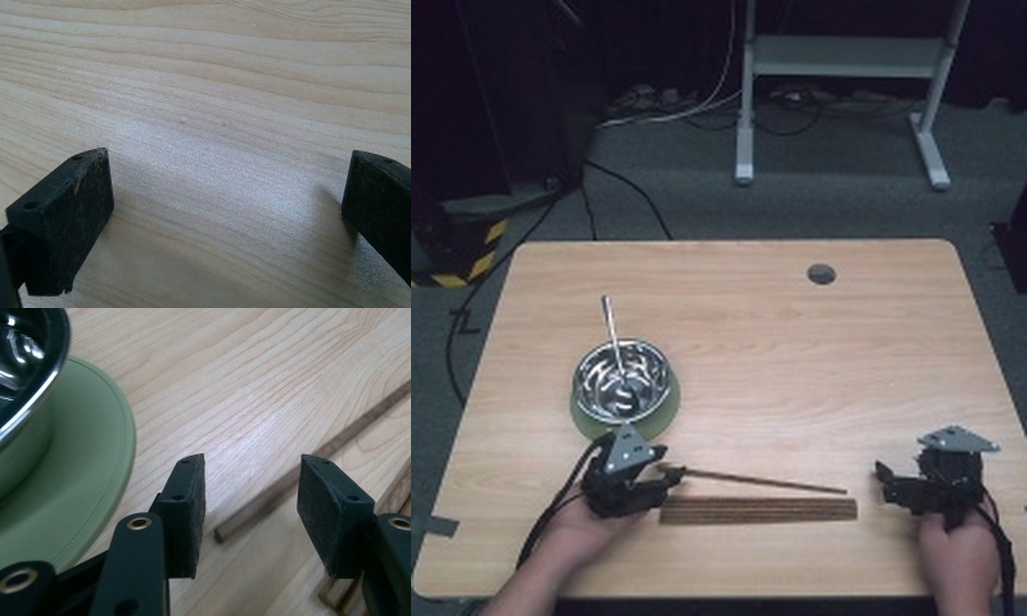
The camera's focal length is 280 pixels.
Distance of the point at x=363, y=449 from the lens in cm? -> 12.9
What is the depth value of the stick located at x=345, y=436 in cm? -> 13.4
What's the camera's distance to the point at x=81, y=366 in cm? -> 16.4
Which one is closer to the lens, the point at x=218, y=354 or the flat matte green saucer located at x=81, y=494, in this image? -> flat matte green saucer located at x=81, y=494
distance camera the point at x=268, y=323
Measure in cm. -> 18.9
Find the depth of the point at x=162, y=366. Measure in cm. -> 16.7
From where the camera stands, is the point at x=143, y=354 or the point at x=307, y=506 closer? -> point at x=307, y=506
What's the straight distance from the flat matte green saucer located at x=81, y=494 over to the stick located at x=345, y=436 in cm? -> 12.4
